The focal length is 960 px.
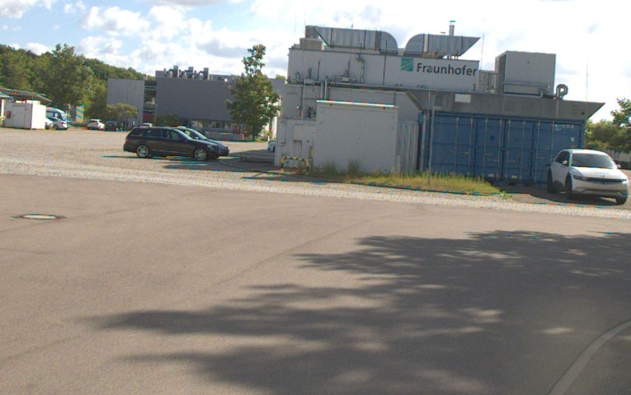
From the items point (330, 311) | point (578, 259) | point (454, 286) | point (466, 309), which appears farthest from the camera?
point (578, 259)

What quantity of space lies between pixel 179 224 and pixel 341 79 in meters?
29.8

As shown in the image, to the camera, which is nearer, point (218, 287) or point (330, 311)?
point (330, 311)

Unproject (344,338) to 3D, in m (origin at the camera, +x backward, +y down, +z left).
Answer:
(-7.27, 1.00, -0.22)

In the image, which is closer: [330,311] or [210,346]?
[210,346]

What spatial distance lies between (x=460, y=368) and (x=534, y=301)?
2875 mm

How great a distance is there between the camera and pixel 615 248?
14830mm

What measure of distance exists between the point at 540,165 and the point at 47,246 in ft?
93.6

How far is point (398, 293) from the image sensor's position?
9.30m

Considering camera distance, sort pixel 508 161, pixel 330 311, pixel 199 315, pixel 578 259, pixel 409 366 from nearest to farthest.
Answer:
pixel 409 366 → pixel 199 315 → pixel 330 311 → pixel 578 259 → pixel 508 161

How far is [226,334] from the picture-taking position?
7.14 metres

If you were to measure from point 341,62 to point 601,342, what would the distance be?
36074 mm

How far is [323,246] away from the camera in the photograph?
12.3 meters

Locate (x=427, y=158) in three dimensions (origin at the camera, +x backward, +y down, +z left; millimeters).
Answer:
(-36880, -1424, -4292)

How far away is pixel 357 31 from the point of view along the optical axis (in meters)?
43.2

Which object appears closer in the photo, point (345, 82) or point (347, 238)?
point (347, 238)

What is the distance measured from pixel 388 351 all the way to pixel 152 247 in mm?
4918

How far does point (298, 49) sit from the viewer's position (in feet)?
142

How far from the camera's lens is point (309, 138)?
40264mm

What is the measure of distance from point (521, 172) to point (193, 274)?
94.2ft

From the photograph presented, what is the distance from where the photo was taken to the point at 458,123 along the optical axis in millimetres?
36791

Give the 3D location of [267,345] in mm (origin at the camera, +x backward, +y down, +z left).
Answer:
(-6861, 995, 342)

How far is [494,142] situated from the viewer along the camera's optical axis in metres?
36.8
